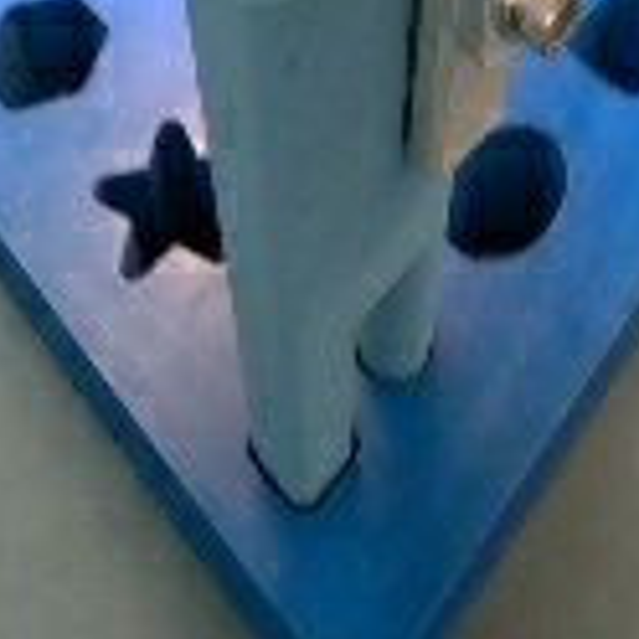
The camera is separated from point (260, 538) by 194 millimetres.
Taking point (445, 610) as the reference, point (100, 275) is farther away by 34 millimetres.
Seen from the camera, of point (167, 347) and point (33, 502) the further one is point (33, 502).
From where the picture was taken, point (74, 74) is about 294 millimetres away.
